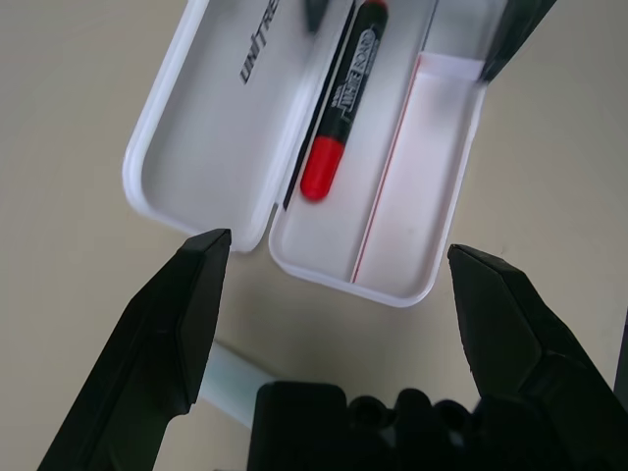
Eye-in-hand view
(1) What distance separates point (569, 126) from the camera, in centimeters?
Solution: 19.3 centimeters or so.
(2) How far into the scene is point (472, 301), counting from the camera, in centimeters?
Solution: It's about 10.3 centimeters away.
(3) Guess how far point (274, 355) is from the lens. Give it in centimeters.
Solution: That's 19.2 centimeters.
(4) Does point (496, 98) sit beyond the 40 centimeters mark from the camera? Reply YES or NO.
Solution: NO
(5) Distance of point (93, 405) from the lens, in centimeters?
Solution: Somewhere near 6.2 centimeters.
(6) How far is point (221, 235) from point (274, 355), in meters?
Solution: Best guess: 0.098 meters.
